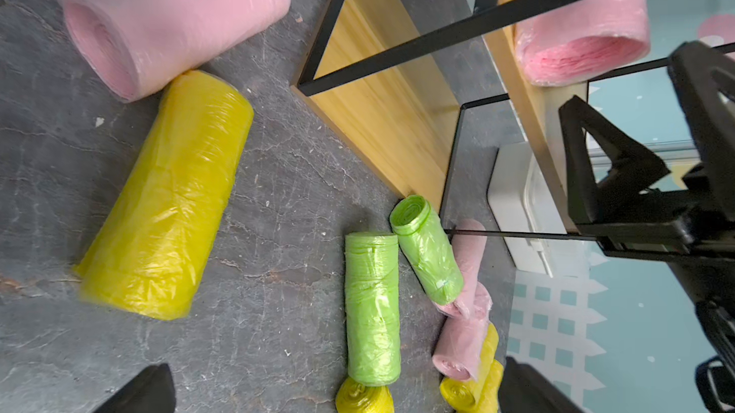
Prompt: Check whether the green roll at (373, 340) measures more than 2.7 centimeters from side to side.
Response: Yep.

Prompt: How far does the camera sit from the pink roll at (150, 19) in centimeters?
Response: 17.5

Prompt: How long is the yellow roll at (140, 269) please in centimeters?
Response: 12.8

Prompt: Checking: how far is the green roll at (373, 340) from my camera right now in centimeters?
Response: 31.7

